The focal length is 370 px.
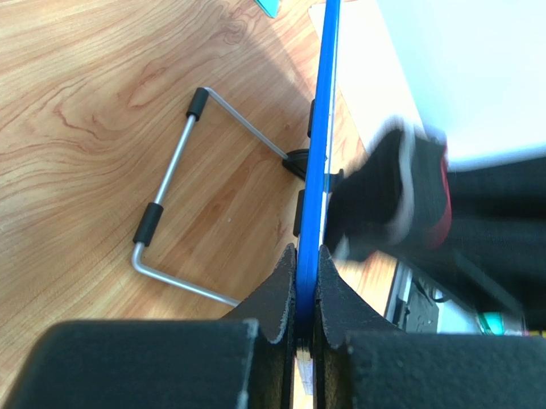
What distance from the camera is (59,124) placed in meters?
0.215

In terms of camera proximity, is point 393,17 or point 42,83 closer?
point 42,83

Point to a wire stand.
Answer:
(148, 224)

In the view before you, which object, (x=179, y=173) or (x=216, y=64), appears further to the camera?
(x=216, y=64)

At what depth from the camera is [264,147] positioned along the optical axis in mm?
346

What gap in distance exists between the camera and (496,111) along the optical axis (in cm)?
67.5

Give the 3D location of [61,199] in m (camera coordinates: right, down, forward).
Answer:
(-0.113, -0.003, 0.208)

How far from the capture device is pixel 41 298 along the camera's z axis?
0.191 meters

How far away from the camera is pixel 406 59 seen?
0.678 meters

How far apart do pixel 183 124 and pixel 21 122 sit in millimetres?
102

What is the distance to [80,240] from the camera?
21.1cm

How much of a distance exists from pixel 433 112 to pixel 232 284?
620mm

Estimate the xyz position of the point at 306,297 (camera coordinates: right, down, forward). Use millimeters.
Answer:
(9, 24, 93)

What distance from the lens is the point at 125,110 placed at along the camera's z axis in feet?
0.811

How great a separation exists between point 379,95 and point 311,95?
0.198 metres

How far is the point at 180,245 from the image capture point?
0.842 feet

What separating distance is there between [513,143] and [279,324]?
0.806 metres

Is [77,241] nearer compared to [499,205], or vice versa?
[499,205]
